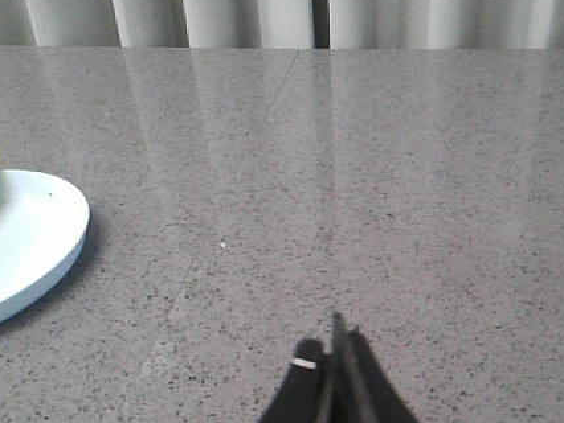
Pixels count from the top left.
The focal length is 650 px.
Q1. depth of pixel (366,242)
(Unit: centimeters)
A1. That's 42.6 cm.

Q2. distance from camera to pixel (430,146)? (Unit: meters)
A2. Maybe 0.538 m.

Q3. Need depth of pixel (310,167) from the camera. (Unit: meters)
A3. I'd estimate 0.521 m.

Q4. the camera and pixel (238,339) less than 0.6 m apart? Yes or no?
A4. yes

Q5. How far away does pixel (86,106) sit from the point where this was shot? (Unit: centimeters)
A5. Approximately 65.8 cm.

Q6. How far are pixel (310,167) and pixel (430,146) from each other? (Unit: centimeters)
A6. It comes to 10.5 cm.

